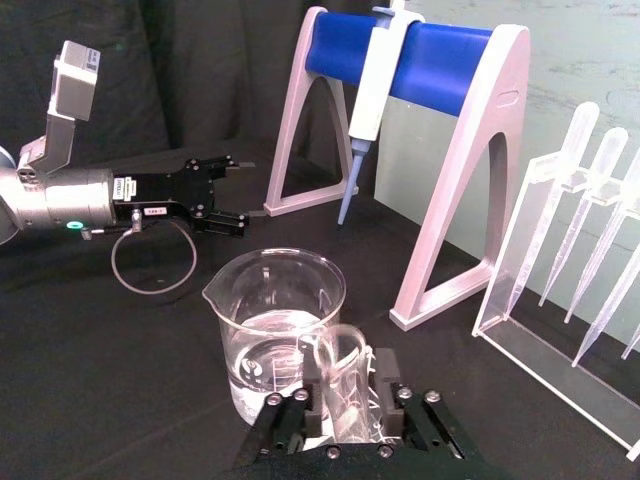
I want to know how far point (534, 230) is from the camera. Measure in inches. A rough figure will do. Don't use digits. Thirteen inches
Say the depth of point (562, 454). Measure in inches. A rough figure will do. Don't use digits. Twelve inches
closest to cam between point (532, 210) and point (267, 168)? Point (532, 210)
what is distance of point (519, 143) to the camera
Measure in inches. A rough figure will do. Don't use digits. Fourteen inches
I want to know how far point (286, 286) is from the camera. Measure in inches. A rough figure will do. Don't use digits. Thirteen inches
Could you check if point (124, 105) is closer to the camera than 60 inches? Yes
